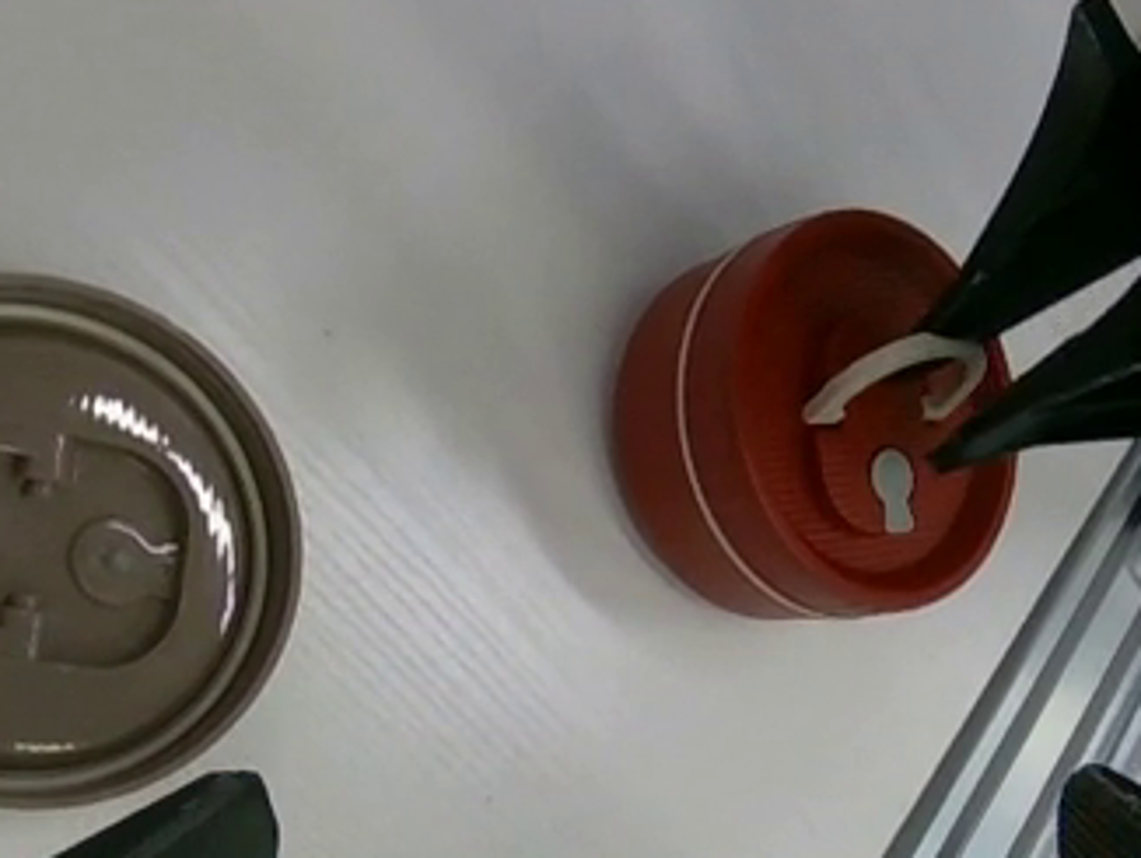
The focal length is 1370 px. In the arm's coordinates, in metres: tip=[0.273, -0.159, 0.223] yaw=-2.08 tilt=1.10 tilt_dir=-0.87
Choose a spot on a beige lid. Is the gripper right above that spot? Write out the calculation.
Beige lid: at (33, 530)
Going straight down, the gripper lands at: (147, 794)
Offset right in the picture: about -0.030 m
Offset up in the picture: about 0.059 m
Picture right, in the arm's axes = (cos(yaw), sin(yaw)) = (cos(-2.08), sin(-2.08)) = (-0.487, -0.873)
Picture up, in the arm's axes = (-sin(yaw), cos(yaw)) = (0.873, -0.487)
Move = offset right * picture right + offset up * picture up = -0.030 * (-0.487, -0.873) + 0.059 * (0.873, -0.487) = (0.066, -0.003) m
New position = tip + move = (0.273, -0.159) + (0.066, -0.003) = (0.339, -0.162) m
Length of the move = sqrt(0.066^2 + (-0.003)^2) = 0.066 m
Lined up (within 0.02 m)? 0.066 >= 0.02, so no
